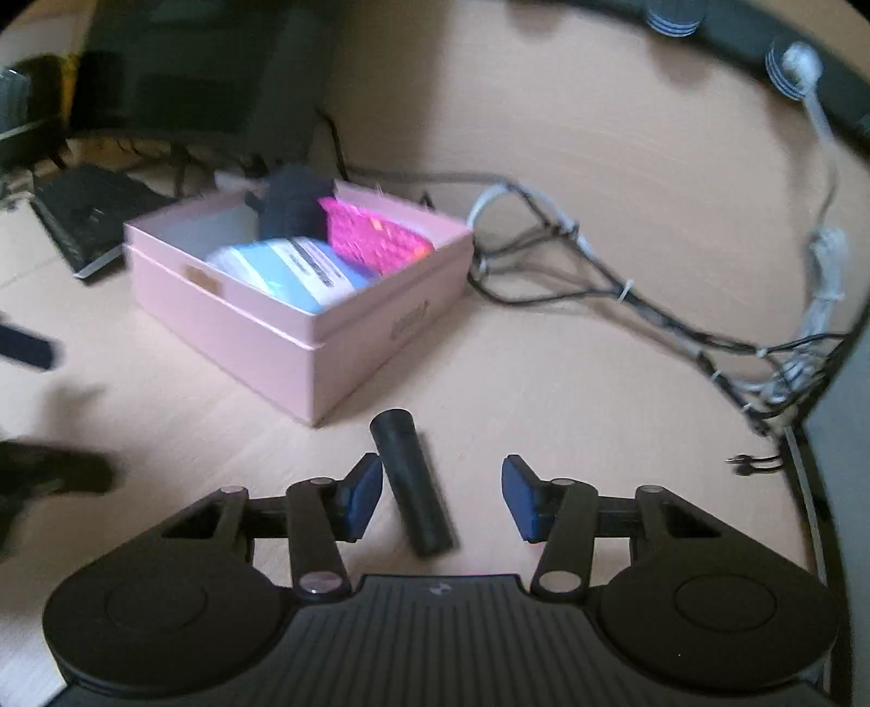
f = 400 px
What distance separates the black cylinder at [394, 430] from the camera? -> 19.1 cm
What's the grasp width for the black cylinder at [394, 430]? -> 1.9 cm
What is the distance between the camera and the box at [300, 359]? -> 18.6 cm
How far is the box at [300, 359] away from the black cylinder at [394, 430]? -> 5.7 cm
